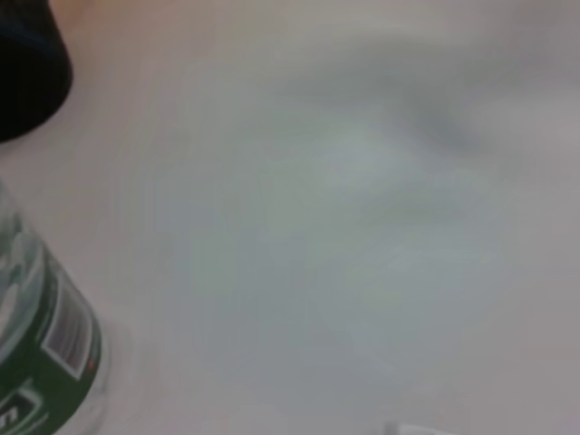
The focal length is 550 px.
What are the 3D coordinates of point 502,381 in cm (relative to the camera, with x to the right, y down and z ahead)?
(7.9, 5.8, 20.2)

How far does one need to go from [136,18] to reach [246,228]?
0.143 meters

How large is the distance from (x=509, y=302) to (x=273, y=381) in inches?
3.84

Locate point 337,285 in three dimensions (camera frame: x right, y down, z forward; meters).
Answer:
(0.021, 0.026, 0.219)

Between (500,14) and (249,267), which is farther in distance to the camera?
(500,14)

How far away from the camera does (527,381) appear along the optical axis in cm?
20.2

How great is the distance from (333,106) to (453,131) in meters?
0.058

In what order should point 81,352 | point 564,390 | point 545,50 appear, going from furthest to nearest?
point 545,50
point 564,390
point 81,352

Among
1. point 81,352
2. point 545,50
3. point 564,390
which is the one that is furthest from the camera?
point 545,50

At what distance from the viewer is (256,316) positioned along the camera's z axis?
0.211 m

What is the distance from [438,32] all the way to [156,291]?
0.660 ft

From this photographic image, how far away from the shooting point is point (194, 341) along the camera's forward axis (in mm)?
206

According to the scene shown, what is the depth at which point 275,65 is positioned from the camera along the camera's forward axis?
28.1 cm

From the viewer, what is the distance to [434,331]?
21.0 centimetres

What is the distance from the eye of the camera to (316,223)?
23.3 centimetres

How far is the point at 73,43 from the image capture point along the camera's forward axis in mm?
285

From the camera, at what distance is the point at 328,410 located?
0.194 meters

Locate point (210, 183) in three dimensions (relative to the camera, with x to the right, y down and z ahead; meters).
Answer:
(-0.032, -0.016, 0.243)

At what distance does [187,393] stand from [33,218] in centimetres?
10.0

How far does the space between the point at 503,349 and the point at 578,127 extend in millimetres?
124

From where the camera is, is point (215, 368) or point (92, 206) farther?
point (92, 206)

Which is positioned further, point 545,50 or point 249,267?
point 545,50

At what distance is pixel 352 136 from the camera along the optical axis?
259 mm
